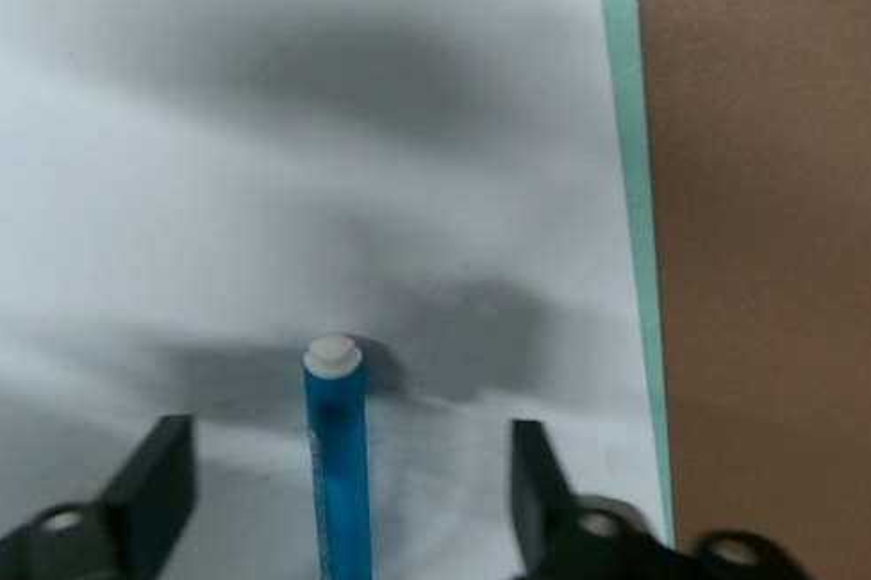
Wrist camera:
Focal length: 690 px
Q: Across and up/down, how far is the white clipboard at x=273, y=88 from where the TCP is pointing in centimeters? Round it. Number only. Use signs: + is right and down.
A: [-2, -9]
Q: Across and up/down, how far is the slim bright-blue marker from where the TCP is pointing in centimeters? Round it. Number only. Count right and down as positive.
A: [-1, +2]
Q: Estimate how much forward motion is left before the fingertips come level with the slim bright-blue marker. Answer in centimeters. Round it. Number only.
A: 2
